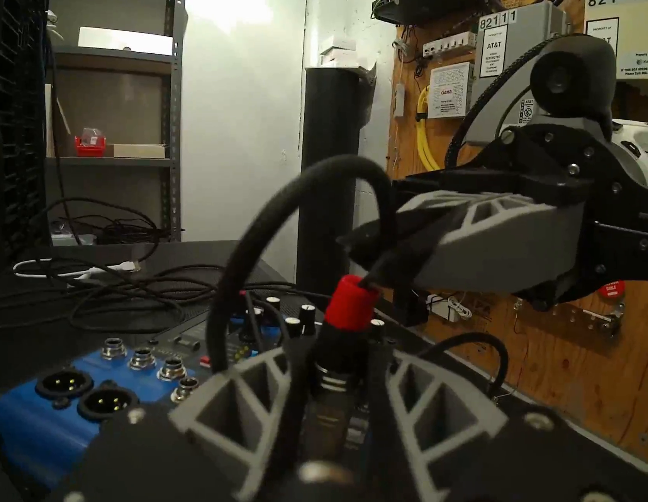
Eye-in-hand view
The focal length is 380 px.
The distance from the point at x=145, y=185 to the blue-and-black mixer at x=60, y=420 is 1.69 metres.
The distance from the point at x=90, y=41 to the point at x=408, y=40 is 1.19 metres.
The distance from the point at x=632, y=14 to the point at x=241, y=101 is 1.55 metres.
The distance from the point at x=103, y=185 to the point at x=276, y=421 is 1.76 metres.
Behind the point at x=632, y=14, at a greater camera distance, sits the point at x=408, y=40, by 0.77 metres.
